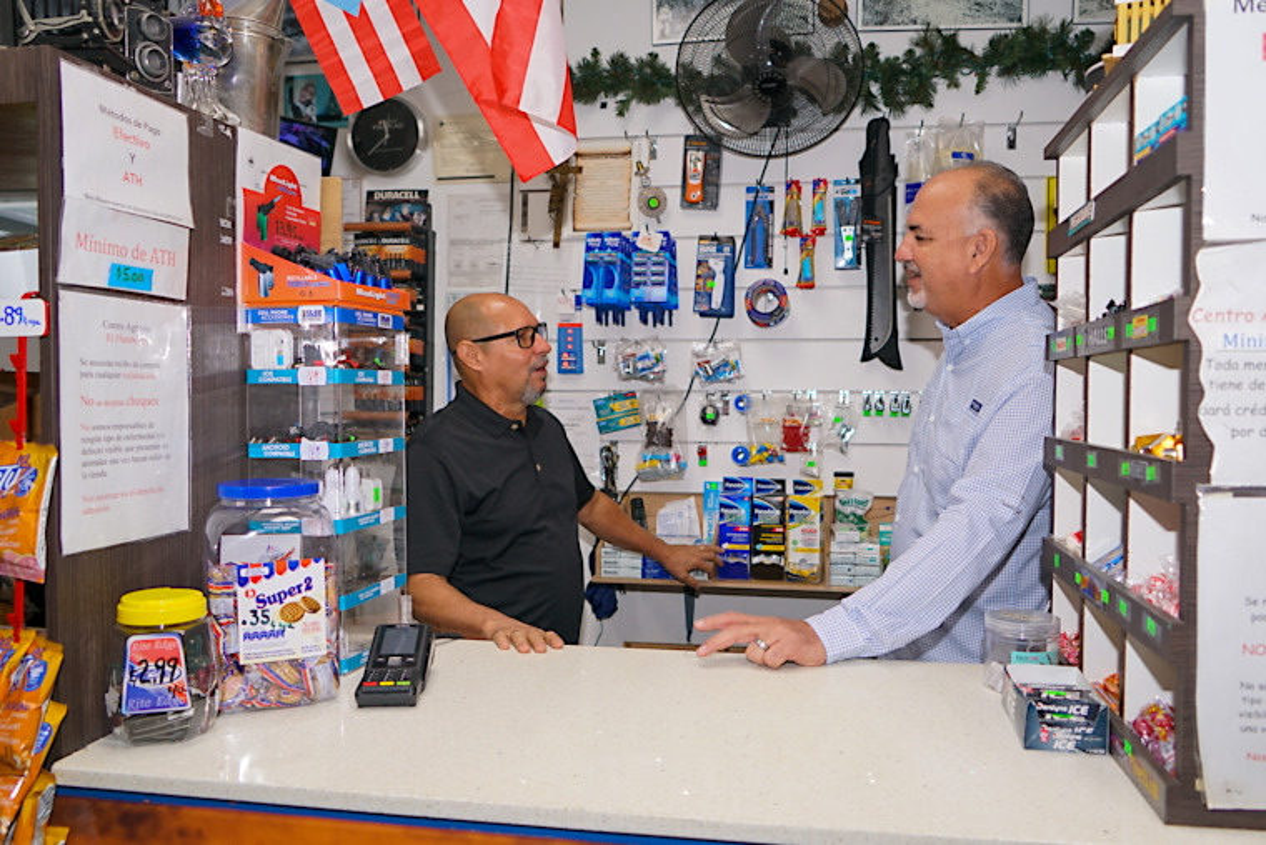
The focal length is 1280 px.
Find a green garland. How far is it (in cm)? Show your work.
Pixel: (882, 74)
Endpoints: (572, 89), (1106, 49)
Size in the image = sqrt((1106 - 572)^2 + (89 - 49)^2) = 535 px
True size: about 125.3 cm
Depth = focal length * true size / size in the image = 1280 * 125.3 / 535 = 299.8 cm
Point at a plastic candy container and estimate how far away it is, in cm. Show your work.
Pixel: (274, 594)
Endpoints: (267, 479), (280, 705)
Size in the image = sqrt((280 - 267)^2 + (705 - 479)^2) = 226 px
True size: about 29.2 cm
Depth = focal length * true size / size in the image = 1280 * 29.2 / 226 = 165.4 cm
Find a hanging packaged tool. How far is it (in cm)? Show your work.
Pixel: (878, 244)
Endpoints: (878, 117), (885, 364)
Size in the image = sqrt((885 - 878)^2 + (364 - 117)^2) = 247 px
True size: about 57.5 cm
Depth = focal length * true size / size in the image = 1280 * 57.5 / 247 = 298.0 cm
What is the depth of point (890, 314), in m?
3.01
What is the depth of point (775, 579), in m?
2.94
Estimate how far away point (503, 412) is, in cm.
250.6
